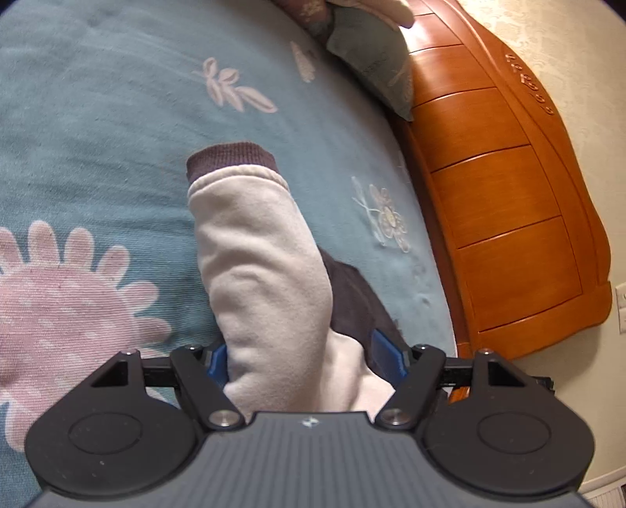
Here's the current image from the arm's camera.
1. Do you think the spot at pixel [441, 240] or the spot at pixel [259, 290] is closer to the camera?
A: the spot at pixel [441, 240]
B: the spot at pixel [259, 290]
B
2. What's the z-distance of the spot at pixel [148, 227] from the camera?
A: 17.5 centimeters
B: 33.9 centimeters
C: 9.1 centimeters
A
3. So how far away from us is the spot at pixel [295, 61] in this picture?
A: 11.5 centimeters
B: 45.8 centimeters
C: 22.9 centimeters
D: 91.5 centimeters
B
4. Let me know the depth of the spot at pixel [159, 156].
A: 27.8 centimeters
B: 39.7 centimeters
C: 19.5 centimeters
C
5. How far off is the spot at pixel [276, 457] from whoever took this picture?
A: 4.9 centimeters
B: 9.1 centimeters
A
